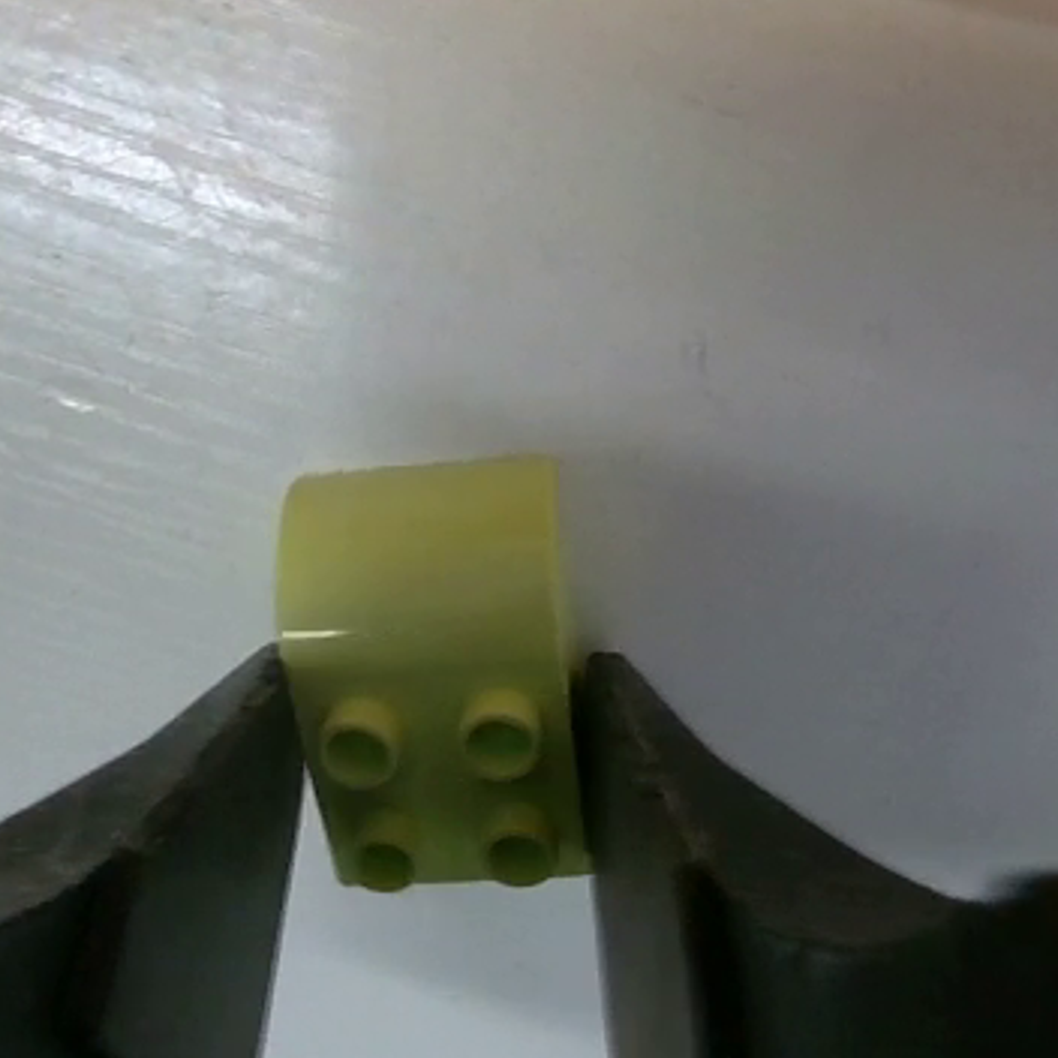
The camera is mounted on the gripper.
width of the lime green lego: 3.1 centimeters
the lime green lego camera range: 12.7 centimeters
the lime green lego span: 5.0 centimeters
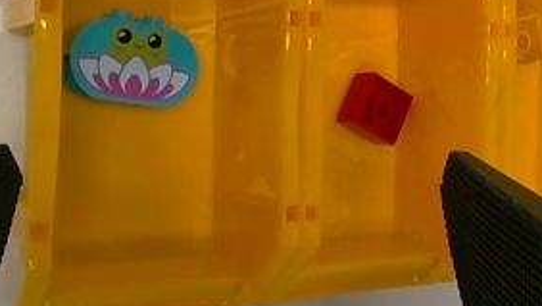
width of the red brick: 3.8 centimeters
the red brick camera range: 42.3 centimeters
